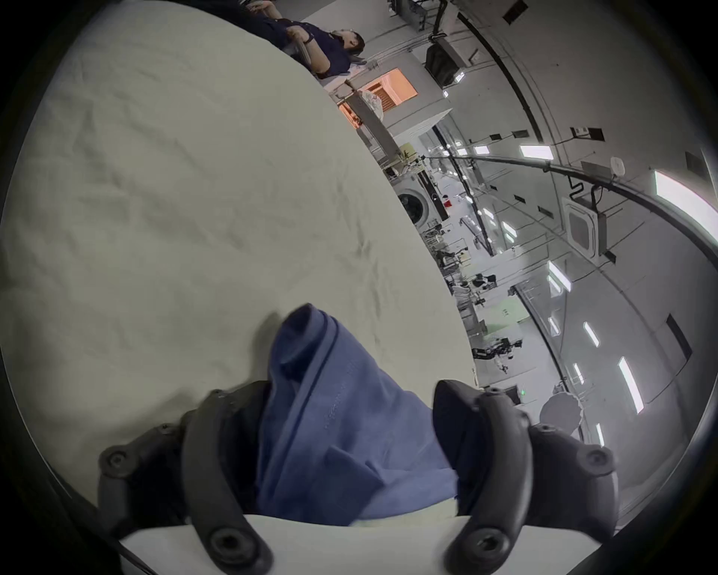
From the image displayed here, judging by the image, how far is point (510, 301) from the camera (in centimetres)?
521.7

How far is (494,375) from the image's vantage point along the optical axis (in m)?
4.224

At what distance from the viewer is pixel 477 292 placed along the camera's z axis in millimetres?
4883

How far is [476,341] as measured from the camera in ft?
16.082

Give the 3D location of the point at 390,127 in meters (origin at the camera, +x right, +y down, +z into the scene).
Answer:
(0.952, -4.893, 5.245)

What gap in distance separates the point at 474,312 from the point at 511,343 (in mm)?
1324

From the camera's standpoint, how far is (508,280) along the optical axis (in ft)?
21.456

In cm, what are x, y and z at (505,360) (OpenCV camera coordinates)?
(346.2, 171.9, 409.1)

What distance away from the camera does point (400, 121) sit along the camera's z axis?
5.081 m

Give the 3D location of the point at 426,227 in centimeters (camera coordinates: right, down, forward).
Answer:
(71.5, -64.6, 214.8)

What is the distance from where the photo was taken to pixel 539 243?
18.734ft

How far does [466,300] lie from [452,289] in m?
0.790

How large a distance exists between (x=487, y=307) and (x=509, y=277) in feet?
7.178

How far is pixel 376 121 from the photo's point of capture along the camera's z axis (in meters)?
1.555

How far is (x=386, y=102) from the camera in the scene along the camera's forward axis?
499.2 cm

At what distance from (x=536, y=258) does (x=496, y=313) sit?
316.9 centimetres
